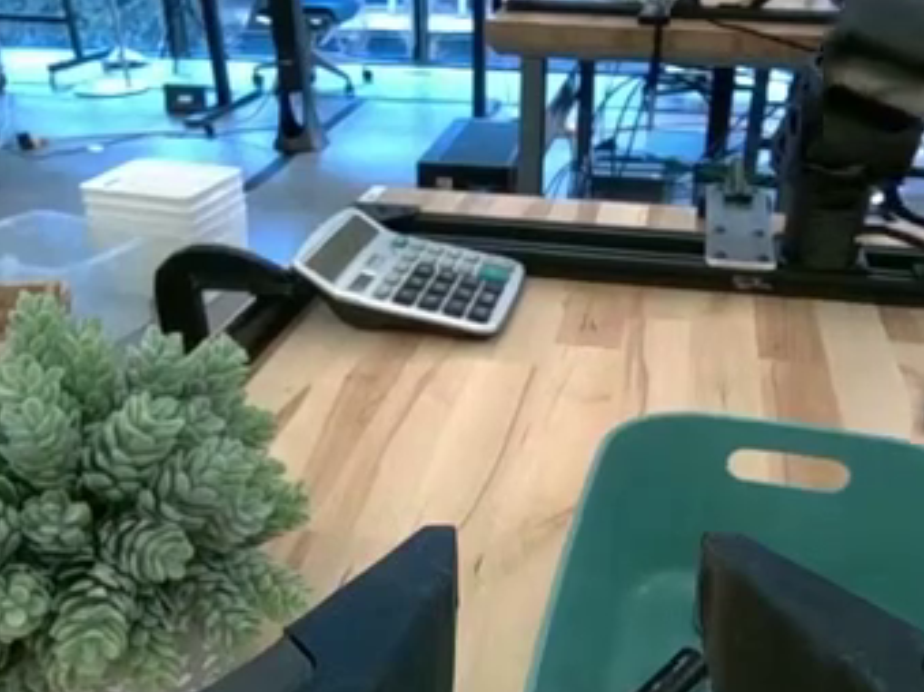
The Euclidean distance from the gripper fingertips to the teal tray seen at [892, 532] is 28.1 cm.
Relative to my fingers, the silver-and-black AA battery seen at [674, 682] is on my right.
From the look of it, the silver-and-black AA battery seen at [674, 682] is 32.4 cm from the camera.
